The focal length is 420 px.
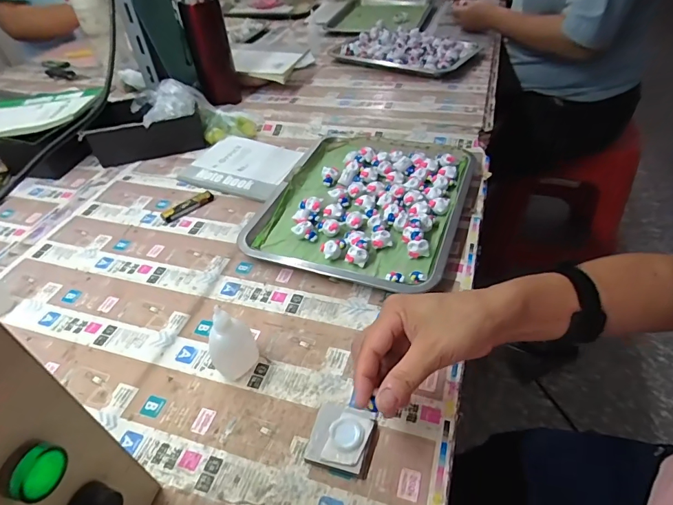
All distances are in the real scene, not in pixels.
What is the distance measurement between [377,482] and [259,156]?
1.745ft

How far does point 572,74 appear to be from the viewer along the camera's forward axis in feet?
2.93

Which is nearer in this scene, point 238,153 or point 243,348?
point 243,348

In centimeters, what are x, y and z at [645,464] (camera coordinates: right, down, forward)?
(30.2, 20.7, 41.5)

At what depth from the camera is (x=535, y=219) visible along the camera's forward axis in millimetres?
1438

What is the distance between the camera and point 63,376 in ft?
1.43

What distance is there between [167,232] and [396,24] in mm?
740

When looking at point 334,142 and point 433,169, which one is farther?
point 334,142

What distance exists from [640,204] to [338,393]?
1.53 m

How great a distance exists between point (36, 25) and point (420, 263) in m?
1.18

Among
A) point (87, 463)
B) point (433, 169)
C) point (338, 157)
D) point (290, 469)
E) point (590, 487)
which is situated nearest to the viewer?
point (87, 463)

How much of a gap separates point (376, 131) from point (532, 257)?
1003 mm

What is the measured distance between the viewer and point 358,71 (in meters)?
0.86

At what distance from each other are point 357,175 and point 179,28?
41.0 centimetres

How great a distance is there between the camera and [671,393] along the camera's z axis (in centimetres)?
104.1

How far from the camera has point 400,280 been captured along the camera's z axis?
1.594 feet

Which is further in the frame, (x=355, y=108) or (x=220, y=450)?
(x=355, y=108)

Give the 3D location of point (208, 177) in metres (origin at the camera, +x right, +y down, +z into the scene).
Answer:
(-0.203, -0.119, 0.675)

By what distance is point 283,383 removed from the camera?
1.362ft

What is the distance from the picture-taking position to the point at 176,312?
0.49 m

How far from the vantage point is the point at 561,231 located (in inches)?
56.76

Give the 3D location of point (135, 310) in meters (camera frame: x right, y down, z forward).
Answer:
(-0.235, 0.068, 0.498)

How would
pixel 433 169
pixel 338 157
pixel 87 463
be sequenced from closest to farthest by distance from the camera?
pixel 87 463, pixel 433 169, pixel 338 157
